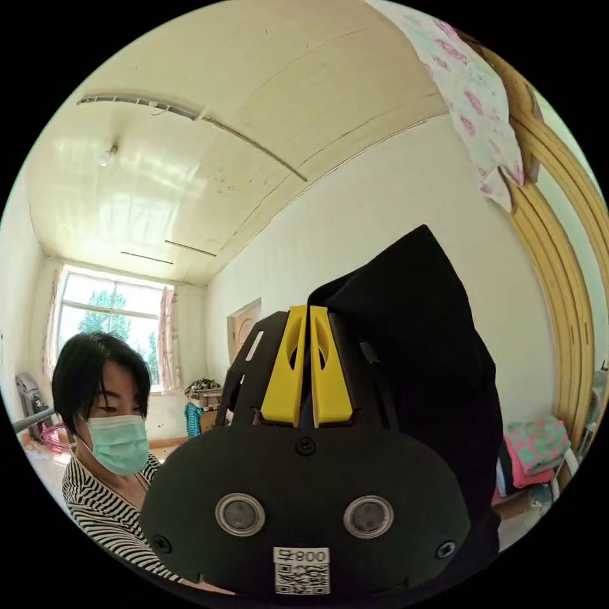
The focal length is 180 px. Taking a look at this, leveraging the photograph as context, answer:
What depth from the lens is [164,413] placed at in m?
2.43

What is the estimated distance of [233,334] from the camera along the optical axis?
2.92 m

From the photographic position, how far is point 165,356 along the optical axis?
2858 mm

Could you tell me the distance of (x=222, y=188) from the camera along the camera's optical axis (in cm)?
165.8

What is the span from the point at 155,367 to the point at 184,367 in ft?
2.10

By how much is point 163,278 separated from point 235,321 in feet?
7.36

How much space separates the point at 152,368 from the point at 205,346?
1271mm

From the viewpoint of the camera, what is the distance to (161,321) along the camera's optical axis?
3.04 m

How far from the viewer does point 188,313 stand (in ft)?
11.61

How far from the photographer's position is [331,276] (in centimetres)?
146.4

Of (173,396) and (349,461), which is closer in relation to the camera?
(349,461)

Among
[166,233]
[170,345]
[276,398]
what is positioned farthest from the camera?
[170,345]

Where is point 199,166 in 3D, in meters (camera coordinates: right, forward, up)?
(-1.062, 1.291, 1.486)

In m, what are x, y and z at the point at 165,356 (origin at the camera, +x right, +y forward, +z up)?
(-2.713, 2.862, -0.921)

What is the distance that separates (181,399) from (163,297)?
2.17 meters

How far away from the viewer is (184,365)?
10.315ft

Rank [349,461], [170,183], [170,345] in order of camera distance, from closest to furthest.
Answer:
[349,461] < [170,183] < [170,345]

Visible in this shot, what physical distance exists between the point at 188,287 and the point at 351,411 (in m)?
4.57

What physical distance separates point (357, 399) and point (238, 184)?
2.30 m

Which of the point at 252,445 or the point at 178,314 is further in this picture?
the point at 178,314

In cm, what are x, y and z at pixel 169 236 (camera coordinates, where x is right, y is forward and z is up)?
(-208.0, 219.4, 116.2)

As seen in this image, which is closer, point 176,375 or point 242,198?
point 242,198

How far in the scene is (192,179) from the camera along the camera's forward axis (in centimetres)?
142.7
